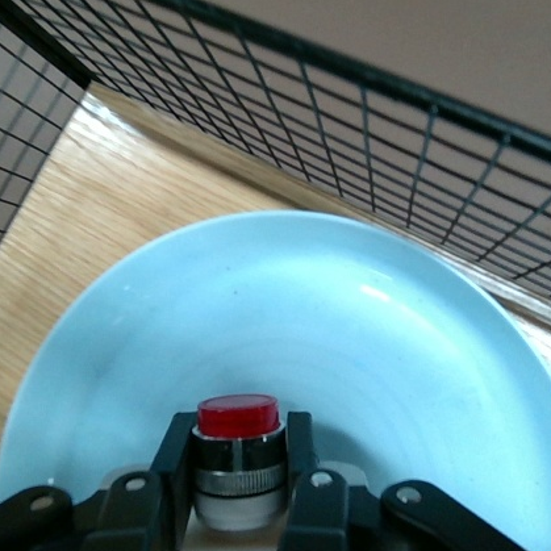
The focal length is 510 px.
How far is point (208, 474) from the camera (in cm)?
13.3
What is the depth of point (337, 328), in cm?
17.2
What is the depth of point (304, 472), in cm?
12.0
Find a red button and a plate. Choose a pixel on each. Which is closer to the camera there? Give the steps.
Red button: at (239, 416), depth ≈ 13.4 cm
Plate: at (318, 311), depth ≈ 17.4 cm
Depths: 13.4 < 17.4
Closer: red button
